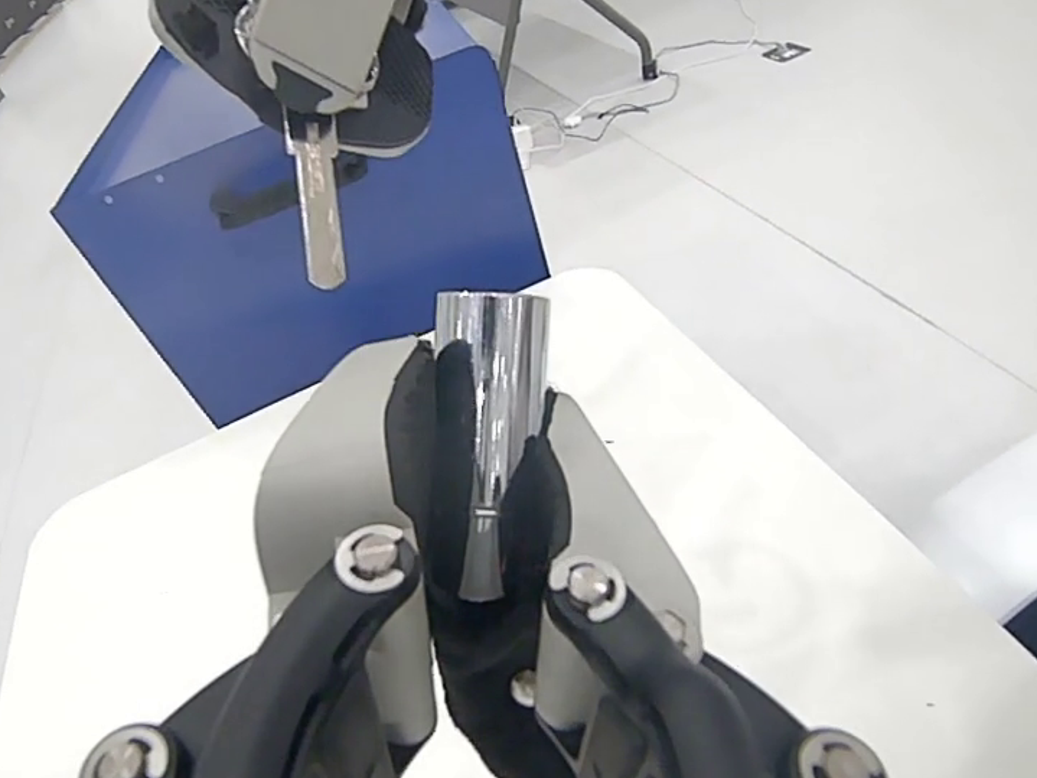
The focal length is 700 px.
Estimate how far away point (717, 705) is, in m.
0.075
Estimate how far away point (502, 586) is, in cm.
11.1
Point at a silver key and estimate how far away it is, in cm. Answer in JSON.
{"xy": [307, 139], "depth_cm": 13.3}
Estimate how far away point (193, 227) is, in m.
0.615
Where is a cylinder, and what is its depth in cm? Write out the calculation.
Position in the image: (493, 335)
Endpoints: (477, 601), (494, 293)
Size in pixels = √((494 - 477)² + (601 - 293)²) = 308 px
Actual size ≈ 5.1 cm
Depth = focal length · actual size / size in pixels = 700 · 5.1 / 308 = 11.6 cm
